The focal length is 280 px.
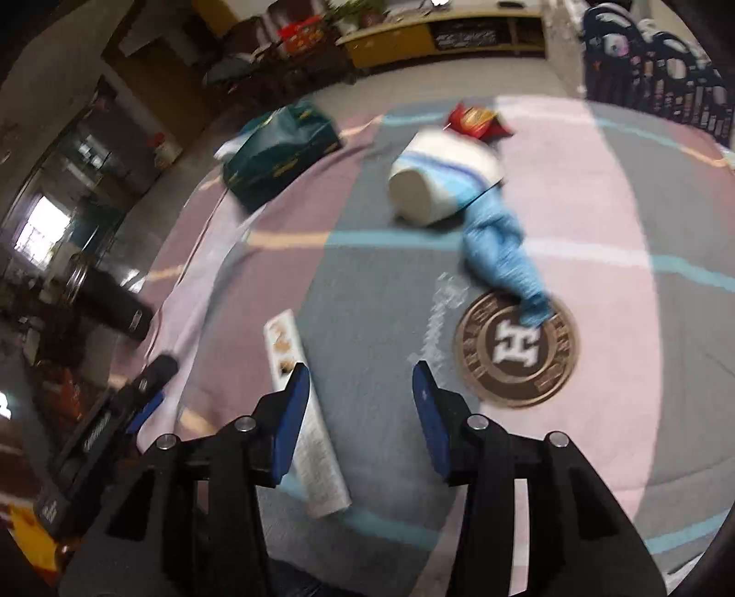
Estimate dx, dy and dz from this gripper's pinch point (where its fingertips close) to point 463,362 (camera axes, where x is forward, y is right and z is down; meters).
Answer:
(0.039, 0.062, 0.004)

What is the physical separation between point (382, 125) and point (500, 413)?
35.1 cm

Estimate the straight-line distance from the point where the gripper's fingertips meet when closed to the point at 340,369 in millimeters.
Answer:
73

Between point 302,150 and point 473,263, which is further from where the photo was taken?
point 302,150

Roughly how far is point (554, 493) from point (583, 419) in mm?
110

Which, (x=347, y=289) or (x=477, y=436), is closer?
(x=477, y=436)

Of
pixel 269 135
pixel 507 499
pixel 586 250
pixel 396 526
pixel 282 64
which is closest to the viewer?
pixel 507 499

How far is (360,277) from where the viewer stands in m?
0.229

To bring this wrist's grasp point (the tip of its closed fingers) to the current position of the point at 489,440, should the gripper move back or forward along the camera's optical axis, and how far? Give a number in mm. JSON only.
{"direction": "back", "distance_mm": 63}

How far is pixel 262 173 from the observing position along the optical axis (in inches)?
12.02

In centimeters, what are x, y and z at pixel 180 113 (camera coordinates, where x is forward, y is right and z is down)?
(289.1, -275.4, -277.1)

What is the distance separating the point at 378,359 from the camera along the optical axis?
0.191 metres

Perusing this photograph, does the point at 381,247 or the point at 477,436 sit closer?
the point at 477,436

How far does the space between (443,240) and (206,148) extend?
11.652 ft

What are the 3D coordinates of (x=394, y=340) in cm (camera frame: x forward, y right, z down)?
(19.3, 2.1, 2.9)

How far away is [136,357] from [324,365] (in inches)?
13.79

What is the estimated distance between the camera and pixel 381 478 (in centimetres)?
15.1

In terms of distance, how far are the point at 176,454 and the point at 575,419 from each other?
0.192m

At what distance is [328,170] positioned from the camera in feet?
1.005

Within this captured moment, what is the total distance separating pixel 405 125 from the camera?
0.310m

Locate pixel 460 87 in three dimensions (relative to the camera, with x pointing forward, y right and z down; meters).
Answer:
(1.218, 0.552, -1.202)

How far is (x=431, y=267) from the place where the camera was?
0.683 feet

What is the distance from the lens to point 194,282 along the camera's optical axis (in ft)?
1.064

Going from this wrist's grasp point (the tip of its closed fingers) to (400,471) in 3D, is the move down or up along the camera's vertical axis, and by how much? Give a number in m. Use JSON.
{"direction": "down", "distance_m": 0.070}

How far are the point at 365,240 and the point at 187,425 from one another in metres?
0.256

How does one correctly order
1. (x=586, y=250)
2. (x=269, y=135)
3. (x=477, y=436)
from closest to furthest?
(x=477, y=436) → (x=586, y=250) → (x=269, y=135)

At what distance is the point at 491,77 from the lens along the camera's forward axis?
118.3cm
